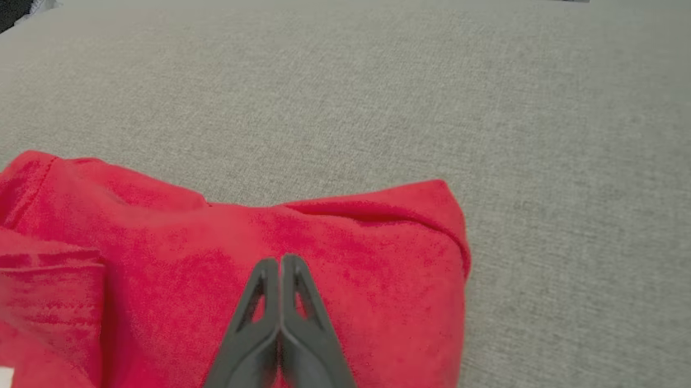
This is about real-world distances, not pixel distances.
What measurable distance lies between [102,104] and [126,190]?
6.55 inches

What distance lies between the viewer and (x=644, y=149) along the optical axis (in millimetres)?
199

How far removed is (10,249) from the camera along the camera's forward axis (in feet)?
0.383

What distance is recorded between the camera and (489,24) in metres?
0.301

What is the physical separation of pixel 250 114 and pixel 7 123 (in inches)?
8.49

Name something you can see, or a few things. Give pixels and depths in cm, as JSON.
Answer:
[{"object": "red garment", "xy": [143, 259], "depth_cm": 12.2}]

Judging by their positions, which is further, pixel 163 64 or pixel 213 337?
pixel 163 64

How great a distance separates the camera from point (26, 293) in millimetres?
110

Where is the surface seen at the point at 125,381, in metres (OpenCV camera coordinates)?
(-0.067, 0.058, 0.111)

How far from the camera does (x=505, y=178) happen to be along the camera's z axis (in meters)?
0.190

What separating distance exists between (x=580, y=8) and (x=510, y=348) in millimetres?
270

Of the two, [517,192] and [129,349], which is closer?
[129,349]

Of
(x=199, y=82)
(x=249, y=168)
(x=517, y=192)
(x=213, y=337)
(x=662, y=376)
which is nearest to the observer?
(x=213, y=337)

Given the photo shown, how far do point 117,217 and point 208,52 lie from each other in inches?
8.68

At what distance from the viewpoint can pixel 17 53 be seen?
0.396 metres

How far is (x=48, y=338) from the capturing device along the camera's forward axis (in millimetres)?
109

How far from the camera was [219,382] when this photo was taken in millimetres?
62

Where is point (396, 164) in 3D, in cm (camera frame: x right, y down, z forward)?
(2.3, -1.4, 20.2)
